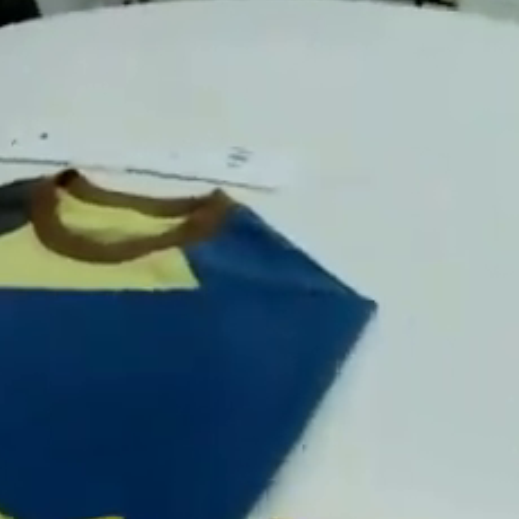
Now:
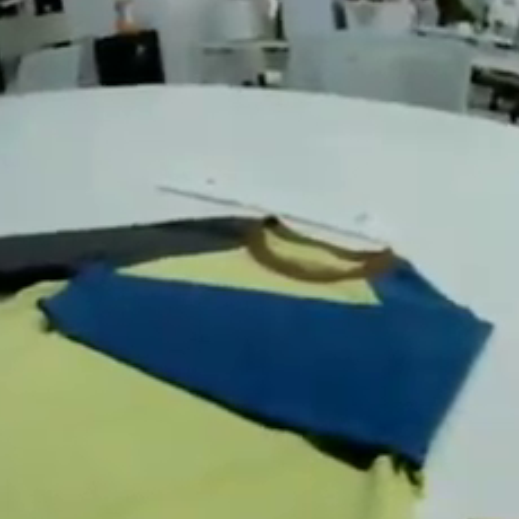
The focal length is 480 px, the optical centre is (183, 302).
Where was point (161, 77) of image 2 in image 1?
[34, 13]
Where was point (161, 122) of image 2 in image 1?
[7, 69]
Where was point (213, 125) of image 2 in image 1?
[63, 59]
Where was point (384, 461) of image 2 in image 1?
out of view
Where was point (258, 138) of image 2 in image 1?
[111, 66]
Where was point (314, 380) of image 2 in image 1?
[151, 481]
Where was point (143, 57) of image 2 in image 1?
out of view
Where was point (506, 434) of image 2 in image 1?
out of view
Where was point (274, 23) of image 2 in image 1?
out of view
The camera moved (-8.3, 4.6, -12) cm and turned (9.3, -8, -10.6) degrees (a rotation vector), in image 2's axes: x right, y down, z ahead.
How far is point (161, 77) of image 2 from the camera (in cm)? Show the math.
Same point in image 1: (34, 13)
Lens distortion: too large to triangulate
Estimated depth ≈ 276.1 cm
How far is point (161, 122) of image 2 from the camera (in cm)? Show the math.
Same point in image 1: (7, 69)
Lens distortion: too large to triangulate
Estimated depth ≈ 90.5 cm
